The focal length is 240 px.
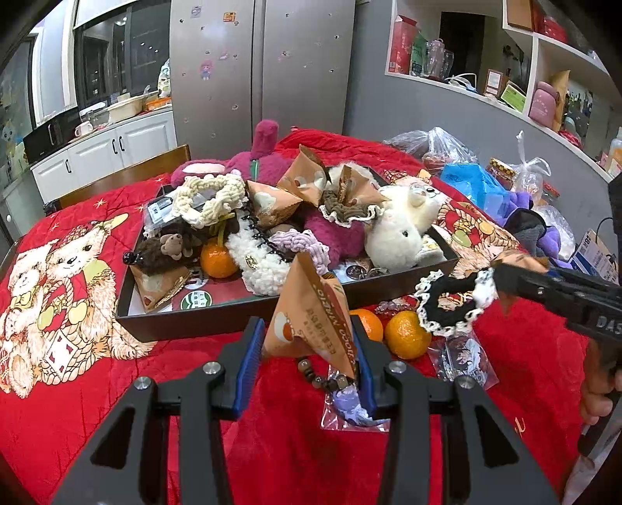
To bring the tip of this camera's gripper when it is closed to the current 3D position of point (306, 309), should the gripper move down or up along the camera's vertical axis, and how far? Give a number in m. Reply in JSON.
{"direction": "up", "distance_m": 0.018}

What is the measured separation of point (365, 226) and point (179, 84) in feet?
3.658

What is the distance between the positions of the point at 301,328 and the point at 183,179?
0.818ft

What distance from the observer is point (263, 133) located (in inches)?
9.33

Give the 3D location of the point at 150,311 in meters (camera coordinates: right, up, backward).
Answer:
(-0.139, -0.046, -0.179)

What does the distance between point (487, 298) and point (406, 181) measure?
0.297m

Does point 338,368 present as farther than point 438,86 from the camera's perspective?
No

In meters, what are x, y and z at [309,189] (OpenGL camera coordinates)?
(0.004, 0.065, -0.213)

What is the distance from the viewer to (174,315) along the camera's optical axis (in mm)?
146

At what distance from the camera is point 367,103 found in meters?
1.000

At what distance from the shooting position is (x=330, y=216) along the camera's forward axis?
0.657ft

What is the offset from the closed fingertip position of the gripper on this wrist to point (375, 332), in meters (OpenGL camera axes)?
(0.050, -0.017, -0.029)

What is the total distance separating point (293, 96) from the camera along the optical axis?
98.0cm

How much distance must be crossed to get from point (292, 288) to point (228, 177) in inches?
5.87

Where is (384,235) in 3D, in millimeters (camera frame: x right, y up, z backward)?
(67, 20, -193)

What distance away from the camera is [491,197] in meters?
0.310

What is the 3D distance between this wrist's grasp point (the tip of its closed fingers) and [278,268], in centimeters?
4.4

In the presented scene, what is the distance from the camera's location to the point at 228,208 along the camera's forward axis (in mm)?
169

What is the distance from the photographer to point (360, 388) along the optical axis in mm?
79

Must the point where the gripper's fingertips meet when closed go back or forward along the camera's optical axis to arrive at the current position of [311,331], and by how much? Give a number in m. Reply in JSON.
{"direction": "back", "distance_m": 0.049}

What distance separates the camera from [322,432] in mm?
129

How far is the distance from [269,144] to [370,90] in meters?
1.063

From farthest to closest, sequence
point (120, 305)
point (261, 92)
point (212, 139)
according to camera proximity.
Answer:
point (212, 139) → point (261, 92) → point (120, 305)

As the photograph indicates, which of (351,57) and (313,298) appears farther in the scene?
(351,57)

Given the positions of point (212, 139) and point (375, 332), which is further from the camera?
point (212, 139)

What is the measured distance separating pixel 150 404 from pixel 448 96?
98.8 cm

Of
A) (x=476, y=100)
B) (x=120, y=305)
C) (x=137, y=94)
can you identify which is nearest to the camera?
(x=120, y=305)
